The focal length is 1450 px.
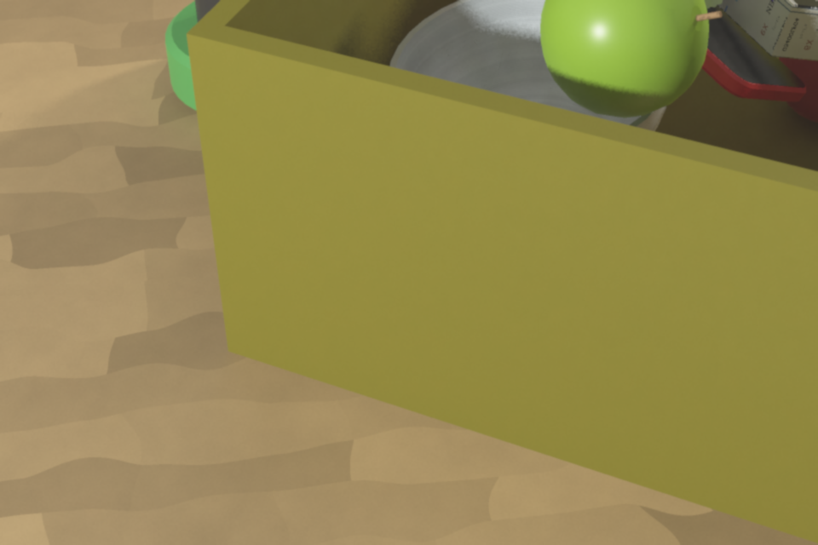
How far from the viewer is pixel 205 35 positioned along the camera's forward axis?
1.795 ft

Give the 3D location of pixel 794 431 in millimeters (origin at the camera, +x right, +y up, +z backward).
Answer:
(145, -60, -545)

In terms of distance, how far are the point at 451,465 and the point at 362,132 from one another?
0.154m

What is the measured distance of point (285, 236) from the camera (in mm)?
596

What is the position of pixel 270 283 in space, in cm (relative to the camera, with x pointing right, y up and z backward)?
(-5.9, -0.5, -61.9)

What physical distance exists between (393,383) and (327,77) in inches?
6.07

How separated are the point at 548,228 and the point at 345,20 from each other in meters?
0.177

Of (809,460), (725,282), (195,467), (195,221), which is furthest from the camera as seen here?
(195,221)

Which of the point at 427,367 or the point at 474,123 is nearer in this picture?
the point at 474,123

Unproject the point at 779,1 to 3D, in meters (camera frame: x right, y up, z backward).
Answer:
(0.168, 0.123, -0.658)

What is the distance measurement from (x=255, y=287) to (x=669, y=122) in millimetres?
276

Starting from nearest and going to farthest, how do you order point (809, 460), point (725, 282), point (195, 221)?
point (725, 282)
point (809, 460)
point (195, 221)

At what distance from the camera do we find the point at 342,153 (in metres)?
0.553

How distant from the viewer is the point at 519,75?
700 millimetres

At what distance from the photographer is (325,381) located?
0.645 m

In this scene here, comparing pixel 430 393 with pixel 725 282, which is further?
pixel 430 393

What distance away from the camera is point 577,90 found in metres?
0.587

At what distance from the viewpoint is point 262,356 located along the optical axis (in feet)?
2.143

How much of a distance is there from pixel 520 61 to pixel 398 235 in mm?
168

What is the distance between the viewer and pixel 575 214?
52.3cm

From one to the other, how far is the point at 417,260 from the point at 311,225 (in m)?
0.047

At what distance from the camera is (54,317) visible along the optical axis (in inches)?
26.76

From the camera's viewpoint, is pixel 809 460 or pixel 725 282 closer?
pixel 725 282
